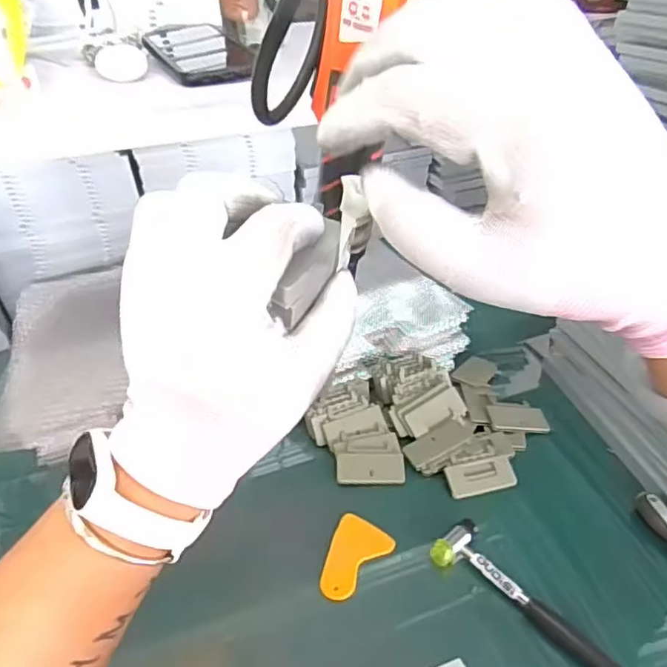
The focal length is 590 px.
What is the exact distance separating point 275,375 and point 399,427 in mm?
561

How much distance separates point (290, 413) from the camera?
0.27 metres

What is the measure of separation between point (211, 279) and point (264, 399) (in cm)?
5.7

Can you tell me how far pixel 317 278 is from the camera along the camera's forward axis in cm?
28.0

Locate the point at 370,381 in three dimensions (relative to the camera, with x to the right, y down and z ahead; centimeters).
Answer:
(5.5, 7.1, 86.5)

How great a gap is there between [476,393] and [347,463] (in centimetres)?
22.7

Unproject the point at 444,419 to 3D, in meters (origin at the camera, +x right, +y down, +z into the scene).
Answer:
(0.152, 0.118, 0.801)

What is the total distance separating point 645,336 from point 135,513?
22.0 centimetres

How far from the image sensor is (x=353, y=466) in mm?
746

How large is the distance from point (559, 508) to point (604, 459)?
0.15 metres

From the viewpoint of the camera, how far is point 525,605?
1.973ft

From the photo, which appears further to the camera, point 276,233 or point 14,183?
point 14,183

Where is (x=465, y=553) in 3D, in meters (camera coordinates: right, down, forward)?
(0.146, 0.244, 0.641)

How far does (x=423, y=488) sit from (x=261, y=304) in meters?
0.55

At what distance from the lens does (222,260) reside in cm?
25.1

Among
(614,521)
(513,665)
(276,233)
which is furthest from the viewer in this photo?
(614,521)

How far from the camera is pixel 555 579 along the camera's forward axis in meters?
0.92

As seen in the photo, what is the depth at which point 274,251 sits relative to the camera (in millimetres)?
240

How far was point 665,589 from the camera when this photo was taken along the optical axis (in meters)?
0.70

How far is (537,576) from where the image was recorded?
94.8 centimetres

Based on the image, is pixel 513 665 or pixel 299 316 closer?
pixel 299 316

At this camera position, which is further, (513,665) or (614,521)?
(614,521)

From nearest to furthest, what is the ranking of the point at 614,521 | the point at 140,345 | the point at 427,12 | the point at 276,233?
the point at 427,12 < the point at 276,233 < the point at 140,345 < the point at 614,521
